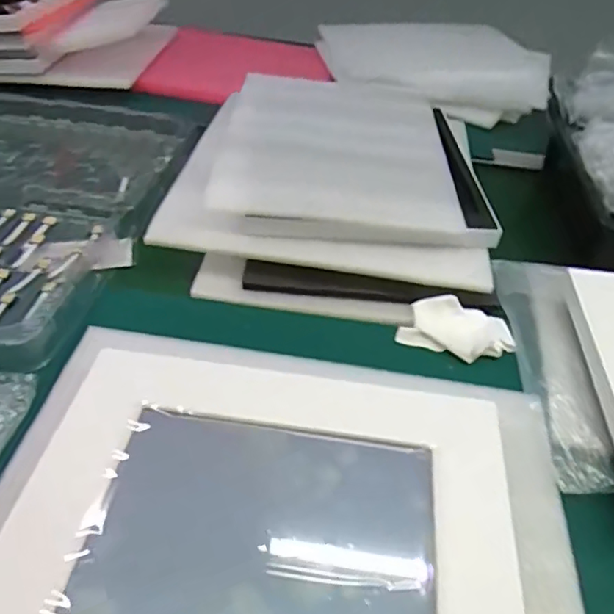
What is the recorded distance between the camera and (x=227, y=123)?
2.141ft

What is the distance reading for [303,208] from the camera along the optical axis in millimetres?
539

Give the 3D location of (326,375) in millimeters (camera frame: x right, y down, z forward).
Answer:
(15, 53, 442)

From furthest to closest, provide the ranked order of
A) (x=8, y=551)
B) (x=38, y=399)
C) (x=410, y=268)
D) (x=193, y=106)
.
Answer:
(x=193, y=106) > (x=410, y=268) > (x=38, y=399) > (x=8, y=551)

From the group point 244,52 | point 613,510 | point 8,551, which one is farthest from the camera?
point 244,52

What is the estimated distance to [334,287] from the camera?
0.54 m

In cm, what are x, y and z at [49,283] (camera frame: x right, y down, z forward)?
(-23.8, -2.2, 53.1)

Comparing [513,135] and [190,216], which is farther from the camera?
[513,135]

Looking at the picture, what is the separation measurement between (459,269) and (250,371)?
22.4 centimetres

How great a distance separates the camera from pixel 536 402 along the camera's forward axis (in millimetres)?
451

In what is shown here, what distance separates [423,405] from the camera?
413 mm

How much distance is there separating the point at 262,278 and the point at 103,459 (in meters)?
0.24

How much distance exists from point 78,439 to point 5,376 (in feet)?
0.35

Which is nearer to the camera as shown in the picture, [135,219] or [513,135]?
[135,219]

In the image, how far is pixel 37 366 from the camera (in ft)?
1.47

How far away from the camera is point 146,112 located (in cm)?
80.1

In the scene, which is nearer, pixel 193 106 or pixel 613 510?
pixel 613 510

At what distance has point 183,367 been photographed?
433mm

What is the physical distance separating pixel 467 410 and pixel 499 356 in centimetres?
10.1

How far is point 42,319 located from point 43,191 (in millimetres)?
209

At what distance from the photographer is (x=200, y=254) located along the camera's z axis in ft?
1.83

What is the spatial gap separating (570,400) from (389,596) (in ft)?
0.76

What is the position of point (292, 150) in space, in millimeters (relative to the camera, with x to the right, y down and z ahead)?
(-15, -165, 602)
